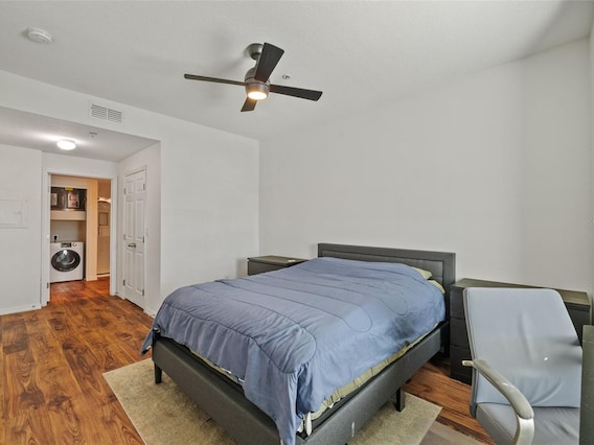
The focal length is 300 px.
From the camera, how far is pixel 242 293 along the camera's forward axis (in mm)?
2368

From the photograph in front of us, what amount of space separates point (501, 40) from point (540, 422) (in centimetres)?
260

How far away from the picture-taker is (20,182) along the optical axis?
13.9 feet

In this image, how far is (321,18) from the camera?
212 centimetres

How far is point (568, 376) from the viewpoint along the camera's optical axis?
4.72ft

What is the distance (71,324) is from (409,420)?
3.98m

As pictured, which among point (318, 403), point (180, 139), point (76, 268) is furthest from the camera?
point (76, 268)

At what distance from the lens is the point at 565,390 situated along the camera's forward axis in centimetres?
142

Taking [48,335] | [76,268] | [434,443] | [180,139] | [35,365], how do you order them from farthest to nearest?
[76,268] → [180,139] → [48,335] → [35,365] → [434,443]

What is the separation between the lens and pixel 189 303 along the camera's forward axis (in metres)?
2.22

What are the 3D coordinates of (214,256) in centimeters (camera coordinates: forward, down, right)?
(461, 52, -126)

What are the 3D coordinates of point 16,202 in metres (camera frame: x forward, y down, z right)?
(4.21, -0.29, -3.98)

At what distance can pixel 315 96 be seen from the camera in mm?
2608

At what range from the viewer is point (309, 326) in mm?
1691

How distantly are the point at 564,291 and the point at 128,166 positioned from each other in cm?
568

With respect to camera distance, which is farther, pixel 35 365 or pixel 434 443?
pixel 35 365

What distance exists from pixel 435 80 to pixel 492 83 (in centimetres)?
49

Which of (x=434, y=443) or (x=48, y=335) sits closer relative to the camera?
(x=434, y=443)

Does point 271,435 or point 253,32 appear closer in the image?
point 271,435

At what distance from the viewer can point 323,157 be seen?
4318 millimetres

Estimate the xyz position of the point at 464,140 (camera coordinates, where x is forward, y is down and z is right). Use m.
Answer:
(3.06, -0.82, 1.67)

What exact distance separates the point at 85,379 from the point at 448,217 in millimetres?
3644

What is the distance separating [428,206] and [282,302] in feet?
6.71
